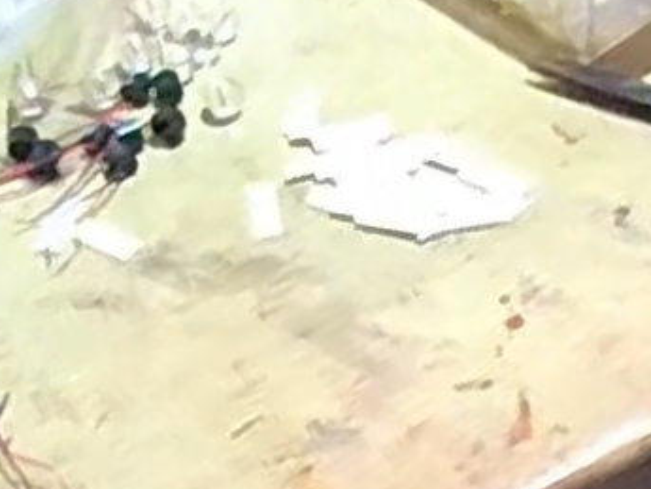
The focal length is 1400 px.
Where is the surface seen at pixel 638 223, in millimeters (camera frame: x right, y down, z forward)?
(118, -8, 519)

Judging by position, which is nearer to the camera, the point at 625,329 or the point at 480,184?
the point at 625,329

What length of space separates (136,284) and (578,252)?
16.2 cm

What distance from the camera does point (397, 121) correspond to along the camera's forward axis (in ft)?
1.870

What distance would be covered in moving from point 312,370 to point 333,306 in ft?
0.099

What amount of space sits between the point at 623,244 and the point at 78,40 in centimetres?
26.2

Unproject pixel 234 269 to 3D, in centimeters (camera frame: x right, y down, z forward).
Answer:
(-3.3, 0.9, 52.1)

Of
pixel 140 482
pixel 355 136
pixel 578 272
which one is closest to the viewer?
pixel 140 482

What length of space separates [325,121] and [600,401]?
17.7 cm

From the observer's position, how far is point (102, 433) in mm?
470

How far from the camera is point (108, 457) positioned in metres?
0.462

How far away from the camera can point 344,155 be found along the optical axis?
21.92 inches

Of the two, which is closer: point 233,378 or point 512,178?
point 233,378

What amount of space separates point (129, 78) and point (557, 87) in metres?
0.178

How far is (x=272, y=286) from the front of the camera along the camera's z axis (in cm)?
51.2

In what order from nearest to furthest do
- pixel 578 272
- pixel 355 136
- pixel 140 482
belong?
pixel 140 482
pixel 578 272
pixel 355 136

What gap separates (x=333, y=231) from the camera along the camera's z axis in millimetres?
528

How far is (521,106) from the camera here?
22.45 inches

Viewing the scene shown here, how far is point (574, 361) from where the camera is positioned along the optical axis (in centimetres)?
47.2

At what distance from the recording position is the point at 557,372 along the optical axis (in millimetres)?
470

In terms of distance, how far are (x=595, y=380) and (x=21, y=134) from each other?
257 mm

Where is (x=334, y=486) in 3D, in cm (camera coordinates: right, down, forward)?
(0.3, 7.7, 44.6)

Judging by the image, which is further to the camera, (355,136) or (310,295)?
(355,136)
